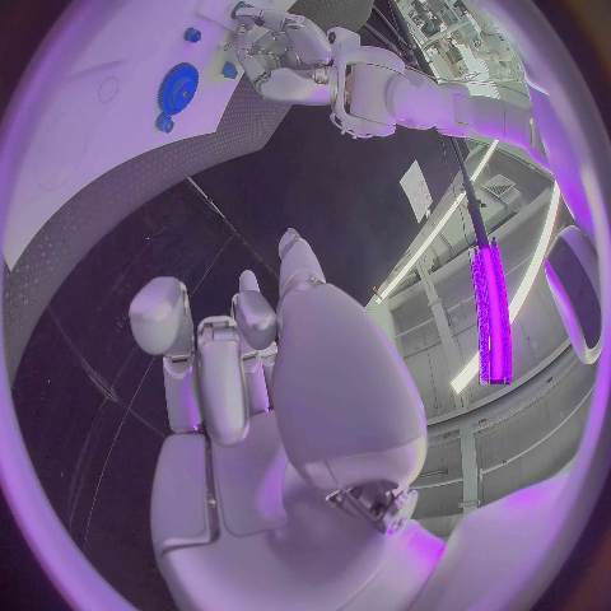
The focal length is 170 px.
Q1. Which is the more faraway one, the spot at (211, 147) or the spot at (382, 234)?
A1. The spot at (382, 234)

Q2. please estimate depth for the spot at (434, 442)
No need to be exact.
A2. 1.38 metres

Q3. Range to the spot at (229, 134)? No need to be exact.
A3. 0.33 metres

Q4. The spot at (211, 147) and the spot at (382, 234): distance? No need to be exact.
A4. 1.09 metres

